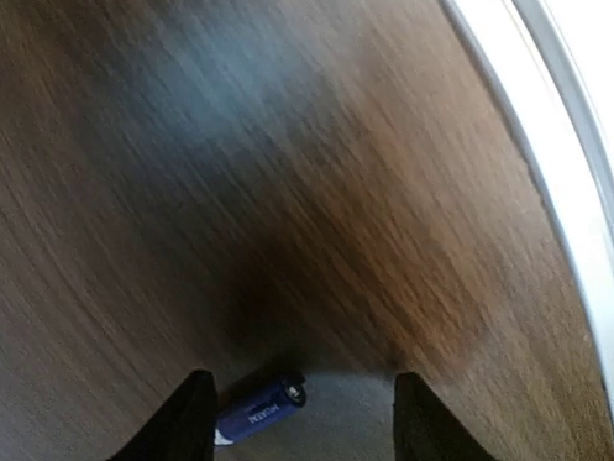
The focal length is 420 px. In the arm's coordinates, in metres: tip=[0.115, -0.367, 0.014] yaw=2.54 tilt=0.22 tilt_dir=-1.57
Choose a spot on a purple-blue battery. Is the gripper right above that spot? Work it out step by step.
Purple-blue battery: pixel (282, 398)
Going straight down, the gripper lands at: (308, 370)
Gap right in the image ≈ -0.005 m
Gap up in the image ≈ -0.006 m
Image right, in the arm's axes = (cos(yaw), sin(yaw)) = (cos(2.54), sin(2.54)) = (-0.824, 0.566)
Image up, in the arm's axes = (-sin(yaw), cos(yaw)) = (-0.566, -0.824)
Move = gap right · image right + gap up · image up = -0.005 · (-0.824, 0.566) + (-0.006) · (-0.566, -0.824) = (0.008, 0.002) m
New position = tip + move = (0.115, -0.367) + (0.008, 0.002) = (0.123, -0.365) m
Distance to move = √(0.008² + 0.002²) = 0.008 m
Lined up (within 0.02 m)? 0.008 < 0.02, so yes
